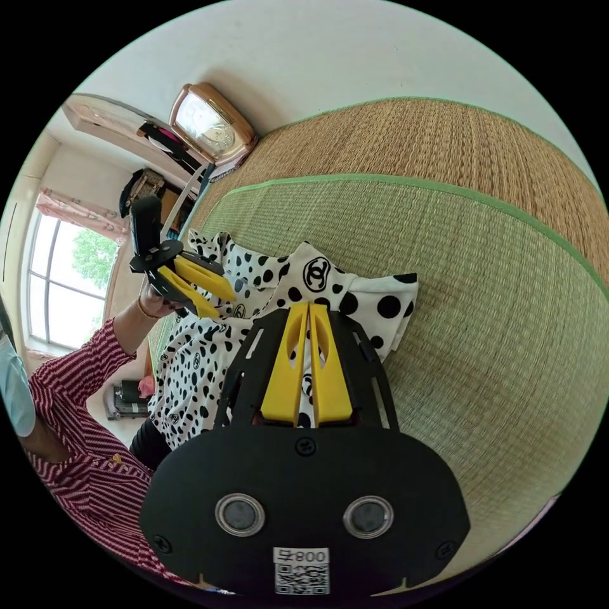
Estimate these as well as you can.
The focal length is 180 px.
Quick one: depth of the spot at 321,202?
It's roughly 23 cm from the lens.

Quick one: depth of the spot at 229,187?
The depth is 48 cm.

What's the camera depth reading for the spot at 311,240?
The depth is 23 cm.

How much more distant than the spot at 399,208 is the spot at 301,149?
Just about 13 cm.

